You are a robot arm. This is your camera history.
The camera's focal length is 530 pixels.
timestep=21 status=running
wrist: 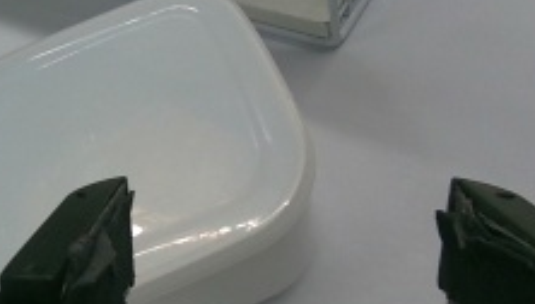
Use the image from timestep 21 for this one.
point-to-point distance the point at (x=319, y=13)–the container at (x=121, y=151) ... 13 cm
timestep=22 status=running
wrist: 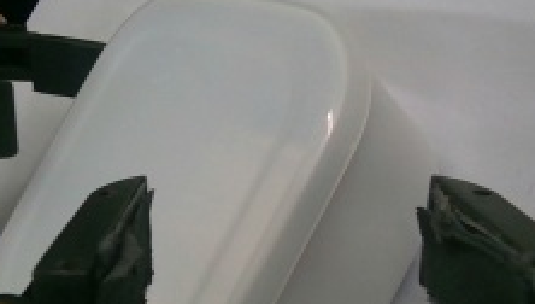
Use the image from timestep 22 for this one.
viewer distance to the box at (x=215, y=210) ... 12 cm
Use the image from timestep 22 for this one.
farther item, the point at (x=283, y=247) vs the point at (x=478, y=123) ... the point at (x=478, y=123)
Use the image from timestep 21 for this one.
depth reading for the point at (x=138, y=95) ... 17 cm
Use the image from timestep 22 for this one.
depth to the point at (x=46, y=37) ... 21 cm
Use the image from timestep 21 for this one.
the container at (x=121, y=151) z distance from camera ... 16 cm
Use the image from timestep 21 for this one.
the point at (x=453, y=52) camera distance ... 24 cm
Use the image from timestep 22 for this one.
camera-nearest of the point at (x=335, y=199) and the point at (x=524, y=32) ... the point at (x=335, y=199)
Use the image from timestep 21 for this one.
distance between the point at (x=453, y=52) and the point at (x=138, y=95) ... 15 cm
